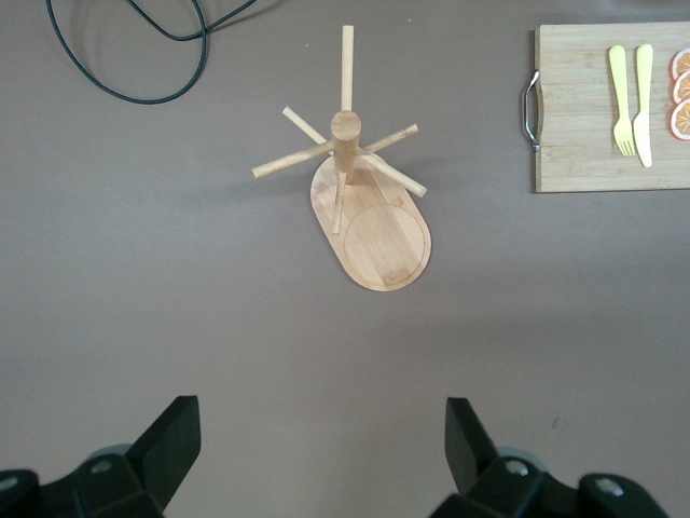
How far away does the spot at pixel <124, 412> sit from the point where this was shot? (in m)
0.634 meters

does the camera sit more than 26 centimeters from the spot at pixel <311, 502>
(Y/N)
Y

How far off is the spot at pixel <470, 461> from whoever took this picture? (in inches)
4.7 inches

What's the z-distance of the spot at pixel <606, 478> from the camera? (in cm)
10.0 centimeters

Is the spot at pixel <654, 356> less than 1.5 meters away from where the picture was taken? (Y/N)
Y

